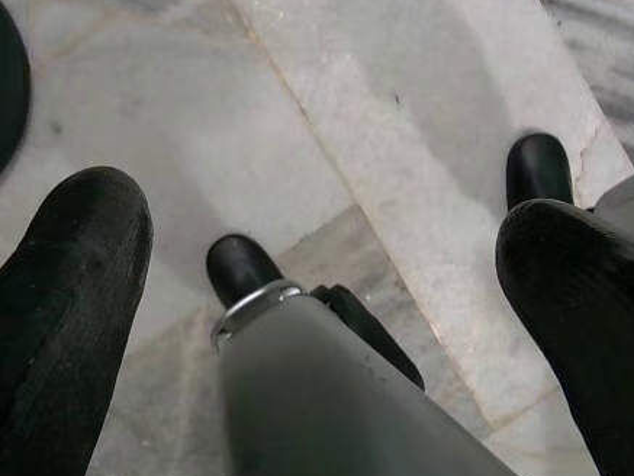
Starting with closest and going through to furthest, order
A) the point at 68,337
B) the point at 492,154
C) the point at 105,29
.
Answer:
the point at 68,337, the point at 105,29, the point at 492,154

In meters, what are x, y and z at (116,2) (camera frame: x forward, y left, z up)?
(0.580, 0.205, 0.242)

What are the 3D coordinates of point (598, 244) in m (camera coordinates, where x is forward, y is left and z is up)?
(0.081, -0.038, -0.001)

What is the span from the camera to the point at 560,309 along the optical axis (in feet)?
0.290

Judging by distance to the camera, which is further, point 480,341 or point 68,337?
point 480,341

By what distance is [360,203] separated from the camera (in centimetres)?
63.3

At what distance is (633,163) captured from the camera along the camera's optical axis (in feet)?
2.175

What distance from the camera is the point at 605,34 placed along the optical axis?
64.2cm

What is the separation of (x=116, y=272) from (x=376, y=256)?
56.7 centimetres

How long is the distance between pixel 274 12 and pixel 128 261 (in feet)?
1.851

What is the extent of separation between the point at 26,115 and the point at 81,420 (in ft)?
1.929

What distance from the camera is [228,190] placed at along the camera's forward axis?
0.616 meters

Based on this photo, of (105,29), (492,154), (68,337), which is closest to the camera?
(68,337)

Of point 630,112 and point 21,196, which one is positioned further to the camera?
point 630,112

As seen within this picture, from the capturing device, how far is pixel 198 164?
1.998ft

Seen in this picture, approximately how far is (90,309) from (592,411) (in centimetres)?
6.8

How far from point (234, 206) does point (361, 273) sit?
0.155 metres

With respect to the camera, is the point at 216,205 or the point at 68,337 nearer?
the point at 68,337

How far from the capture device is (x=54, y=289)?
0.066 metres

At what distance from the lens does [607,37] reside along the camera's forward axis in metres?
0.643

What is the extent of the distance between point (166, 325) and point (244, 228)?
0.131 metres

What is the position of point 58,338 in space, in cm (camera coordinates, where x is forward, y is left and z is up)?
(6.3, 2.8, -1.1)

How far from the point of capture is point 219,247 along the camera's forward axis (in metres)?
0.614
